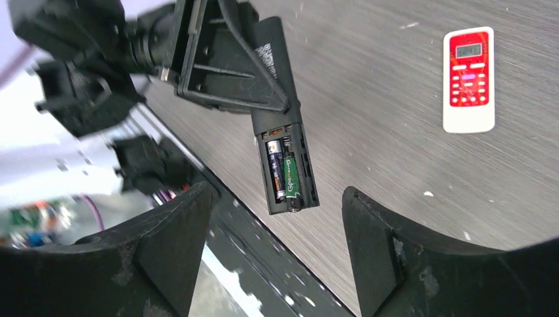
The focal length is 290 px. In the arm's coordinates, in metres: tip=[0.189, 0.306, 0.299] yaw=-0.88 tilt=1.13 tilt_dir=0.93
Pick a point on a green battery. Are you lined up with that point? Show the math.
Green battery: pixel (291, 174)
Spot straight below the gripper: (314, 197)
Offset right in the picture ≈ -0.015 m
Offset up in the picture ≈ 0.016 m
Picture right, in the arm's axes = (cos(yaw), sin(yaw)) = (cos(-0.88), sin(-0.88)) = (0.637, -0.771)
Picture up, in the arm's axes = (-sin(yaw), cos(yaw)) = (0.771, 0.637)
Move = offset right * picture right + offset up * picture up = -0.015 * (0.637, -0.771) + 0.016 * (0.771, 0.637) = (0.003, 0.022) m
Goal = tip + move = (0.189, 0.306) + (0.003, 0.022) = (0.192, 0.328) m
Length of the move = sqrt(0.003^2 + 0.022^2) = 0.022 m
Lined up (within 0.02 m)? 0.022 >= 0.02, so no
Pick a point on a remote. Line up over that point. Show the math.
Remote: pixel (275, 79)
Spot straight below the gripper: (314, 197)
Offset right in the picture ≈ -0.019 m
Offset up in the picture ≈ 0.084 m
Picture right, in the arm's axes = (cos(yaw), sin(yaw)) = (cos(-0.88), sin(-0.88)) = (0.637, -0.771)
Picture up, in the arm's axes = (-sin(yaw), cos(yaw)) = (0.771, 0.637)
Move = offset right * picture right + offset up * picture up = -0.019 * (0.637, -0.771) + 0.084 * (0.771, 0.637) = (0.053, 0.068) m
Goal = tip + move = (0.189, 0.306) + (0.053, 0.068) = (0.242, 0.374) m
Length of the move = sqrt(0.053^2 + 0.068^2) = 0.086 m
Lined up before moving (within 0.02 m)? 0.086 >= 0.02, so no
